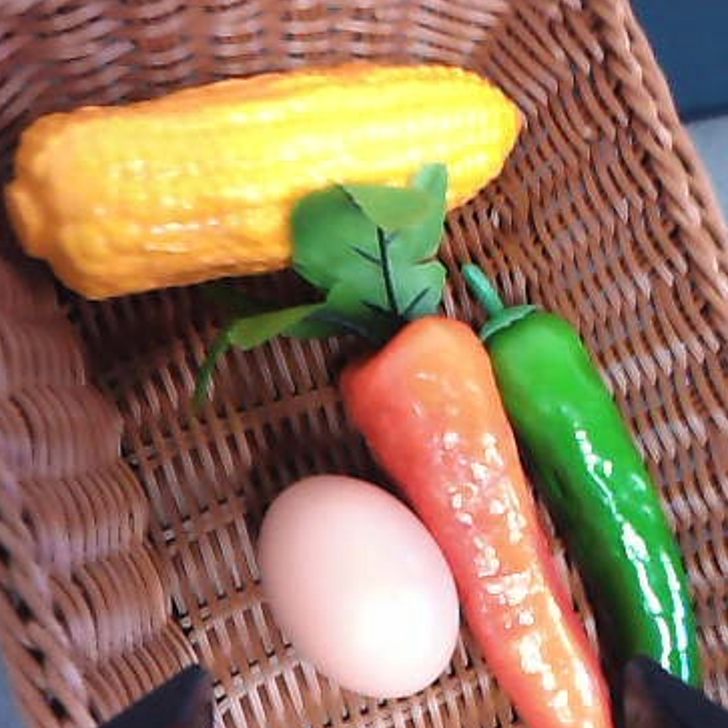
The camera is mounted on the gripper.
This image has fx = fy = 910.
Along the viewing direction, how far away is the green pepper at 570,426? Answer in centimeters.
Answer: Roughly 24.3 centimeters from the viewpoint.
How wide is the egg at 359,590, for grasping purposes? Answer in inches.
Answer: roughly 1.7 inches
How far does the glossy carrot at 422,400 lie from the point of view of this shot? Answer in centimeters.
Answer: 22.7 centimeters from the camera.
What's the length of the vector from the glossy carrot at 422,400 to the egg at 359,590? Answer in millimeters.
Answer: Approximately 50 millimeters.
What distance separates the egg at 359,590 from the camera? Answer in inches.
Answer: 8.5 inches from the camera.
